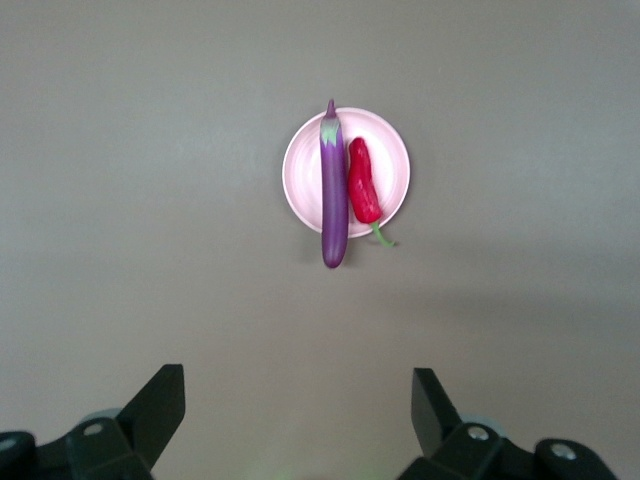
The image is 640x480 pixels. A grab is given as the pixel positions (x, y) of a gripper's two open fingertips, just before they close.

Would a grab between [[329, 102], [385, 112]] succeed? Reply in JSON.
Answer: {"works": false, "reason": "slips"}

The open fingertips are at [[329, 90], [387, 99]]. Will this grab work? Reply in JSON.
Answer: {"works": false, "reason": "misses"}

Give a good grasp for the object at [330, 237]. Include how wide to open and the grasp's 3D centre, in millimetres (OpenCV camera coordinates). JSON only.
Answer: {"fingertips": [[319, 184], [378, 182]], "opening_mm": 90, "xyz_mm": [40, -94, 599]}

